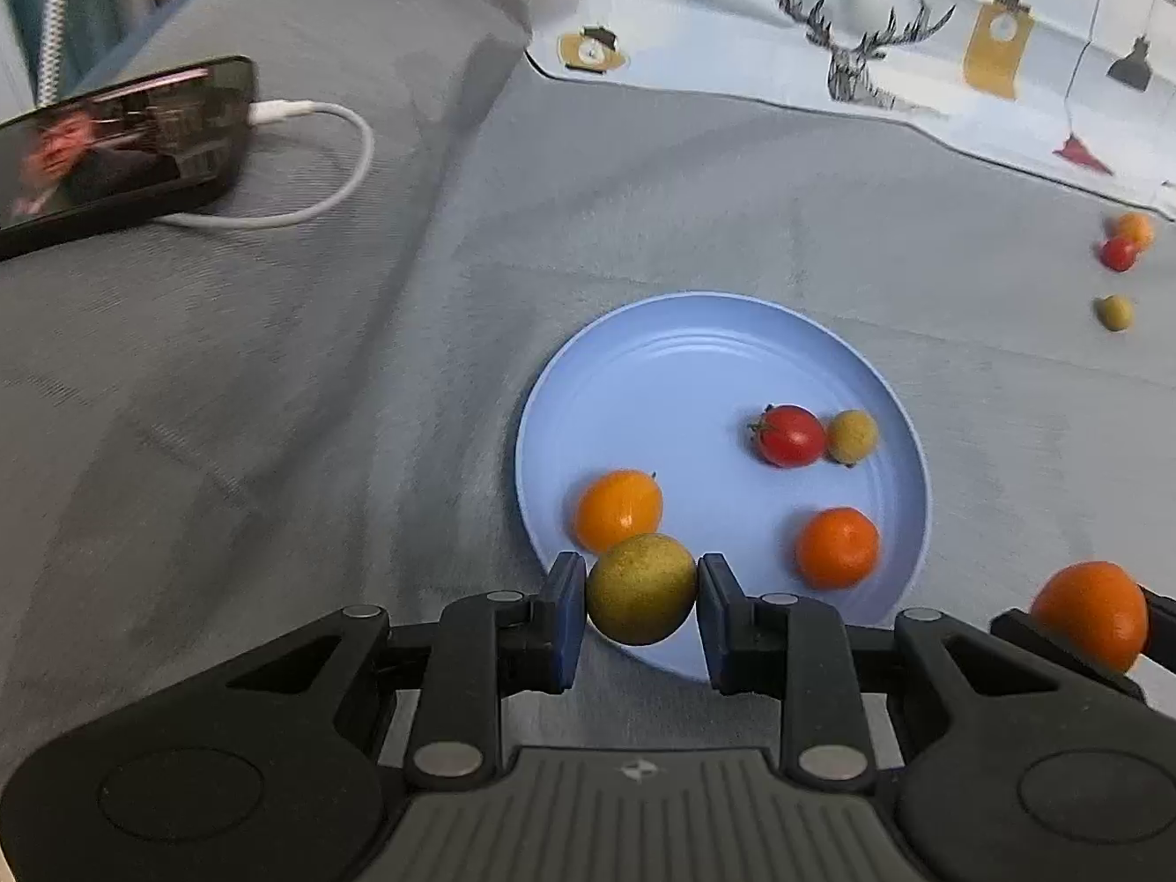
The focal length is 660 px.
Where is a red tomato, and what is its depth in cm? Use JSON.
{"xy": [787, 435], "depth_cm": 29.5}
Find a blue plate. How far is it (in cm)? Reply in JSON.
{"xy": [661, 388], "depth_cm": 31.8}
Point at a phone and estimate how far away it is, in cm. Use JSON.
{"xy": [117, 157], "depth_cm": 15.2}
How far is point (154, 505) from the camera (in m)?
0.14
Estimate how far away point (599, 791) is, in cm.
5.6
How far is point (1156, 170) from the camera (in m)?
0.49
